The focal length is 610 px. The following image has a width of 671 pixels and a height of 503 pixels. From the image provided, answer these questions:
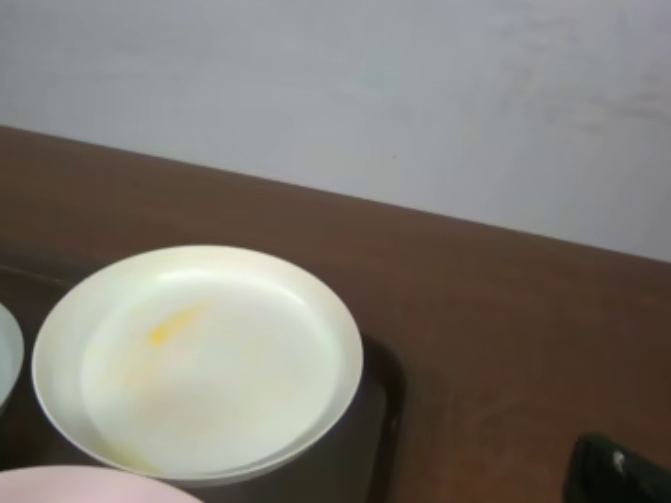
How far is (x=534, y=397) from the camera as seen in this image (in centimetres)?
40.0

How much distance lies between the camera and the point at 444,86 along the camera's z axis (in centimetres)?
58.1

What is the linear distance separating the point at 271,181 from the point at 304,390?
1.137ft

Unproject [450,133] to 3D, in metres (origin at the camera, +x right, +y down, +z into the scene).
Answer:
(0.110, -0.116, 0.601)

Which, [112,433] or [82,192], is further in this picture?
[82,192]

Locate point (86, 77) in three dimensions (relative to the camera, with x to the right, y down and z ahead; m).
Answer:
(-0.283, -0.198, 0.657)

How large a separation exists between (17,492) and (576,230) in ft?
1.763

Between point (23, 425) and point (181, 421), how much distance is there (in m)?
0.084

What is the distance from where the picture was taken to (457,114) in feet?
1.939

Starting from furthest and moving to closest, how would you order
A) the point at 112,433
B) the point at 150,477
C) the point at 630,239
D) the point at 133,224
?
the point at 630,239 → the point at 133,224 → the point at 112,433 → the point at 150,477

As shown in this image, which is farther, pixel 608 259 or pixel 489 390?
pixel 608 259

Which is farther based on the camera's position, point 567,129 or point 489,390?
point 567,129

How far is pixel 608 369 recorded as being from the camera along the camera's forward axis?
44.0 cm

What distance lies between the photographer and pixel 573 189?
601mm

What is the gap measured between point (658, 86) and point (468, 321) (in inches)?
10.75

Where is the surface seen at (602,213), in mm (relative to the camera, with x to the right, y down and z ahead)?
(254, -37, 605)

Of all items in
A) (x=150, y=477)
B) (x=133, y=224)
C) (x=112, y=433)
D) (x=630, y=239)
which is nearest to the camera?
(x=150, y=477)

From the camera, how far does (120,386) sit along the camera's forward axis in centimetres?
33.7

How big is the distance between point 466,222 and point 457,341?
21.9cm

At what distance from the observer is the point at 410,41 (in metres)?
0.569

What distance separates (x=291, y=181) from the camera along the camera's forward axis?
0.662 m

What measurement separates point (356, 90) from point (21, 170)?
35.8 centimetres

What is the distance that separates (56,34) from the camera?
641 mm
